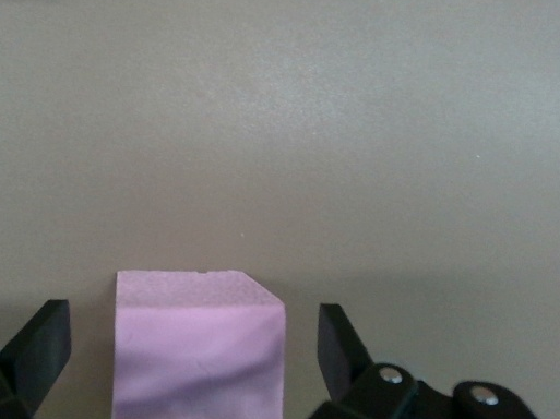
the pink block at x=198, y=346 z distance from camera: 0.131 m
the pink block at x=198, y=346 lateral position vs fingertips: right: 0.003 m
